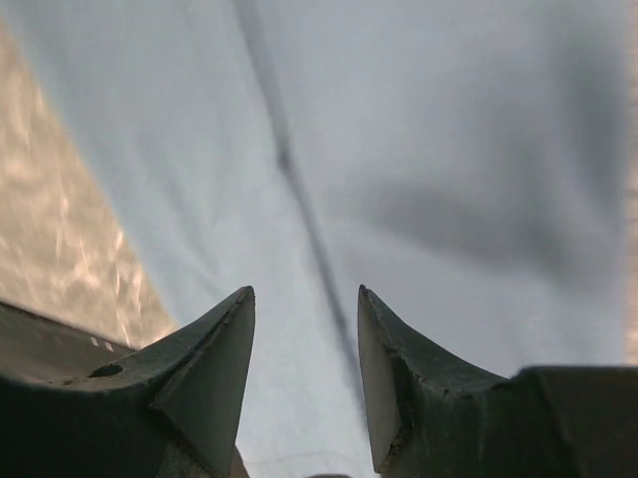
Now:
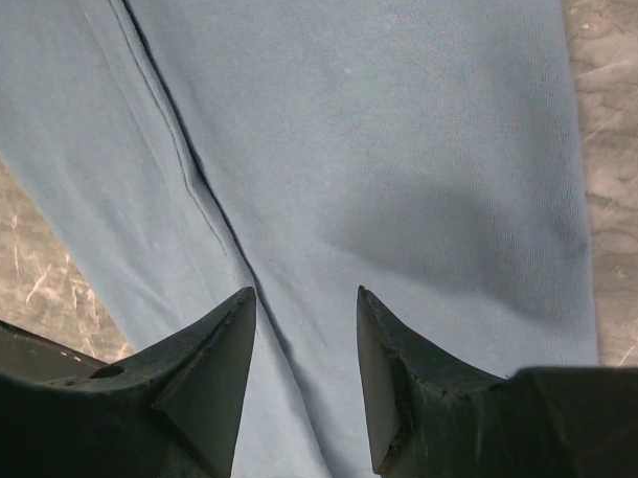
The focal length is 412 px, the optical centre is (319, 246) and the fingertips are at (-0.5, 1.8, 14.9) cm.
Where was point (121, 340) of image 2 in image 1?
[163, 324]
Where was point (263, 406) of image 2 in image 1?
[303, 383]
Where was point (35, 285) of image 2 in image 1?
[75, 271]
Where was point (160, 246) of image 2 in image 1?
[225, 225]
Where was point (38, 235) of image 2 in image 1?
[89, 218]
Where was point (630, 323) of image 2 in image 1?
out of view
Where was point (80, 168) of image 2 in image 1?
[150, 146]
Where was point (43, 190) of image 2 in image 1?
[106, 169]
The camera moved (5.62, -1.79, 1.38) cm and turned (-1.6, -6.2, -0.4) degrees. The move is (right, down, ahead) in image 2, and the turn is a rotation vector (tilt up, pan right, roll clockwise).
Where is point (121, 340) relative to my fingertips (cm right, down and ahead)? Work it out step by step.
Same point in image 1: (163, 324)
Lens distortion: small
With the camera's turn undone = (163, 324) rotated by (1.6, 6.2, 0.4) degrees = (212, 309)
Parallax in x = 212 - 121 = 91 px
Pixels from centre = 212 - 319 = -107 px
Depth = (focal length × move right - pixels from centre × move ahead) / parallax = (412 × 5.62 - (-107) × 1.38) / 91 = (2315.44 - (-147.66)) / 91 = 2463.1 / 91 = 27.1 cm
Right of the camera = (x - centre x) × depth / focal length = (121 - 319) × 27.1 / 412 = -13.0 cm
Down from the camera = (y - centre y) × depth / focal length = (340 - 246) × 27.1 / 412 = 6.2 cm
From the fingertips = (right, down, depth) - fingertips = (-13.0, 6.2, 27.1) - (-0.5, 1.8, 14.9) = (-12.5, 4.4, 12.2) cm
Would the fingertips close on that exact spot? no
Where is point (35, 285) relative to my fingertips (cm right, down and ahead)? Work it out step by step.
Same point in image 1: (75, 271)
Lens distortion: small
With the camera's turn undone = (75, 271) rotated by (1.6, 6.2, 0.4) degrees = (132, 257)
Parallax in x = 132 - 35 = 97 px
Pixels from centre = 132 - 319 = -187 px
Depth = (focal length × move right - pixels from centre × move ahead) / parallax = (412 × 5.62 - (-187) × 1.38) / 97 = (2315.44 - (-258.06)) / 97 = 2573.5 / 97 = 26.5 cm
Right of the camera ≈ -18.5 cm
Down from the camera ≈ 2.5 cm
From the fingertips = (right, down, depth) - fingertips = (-18.5, 2.5, 26.5) - (-0.5, 1.8, 14.9) = (-18.0, 0.7, 11.6) cm
Would the fingertips close on that exact spot? no
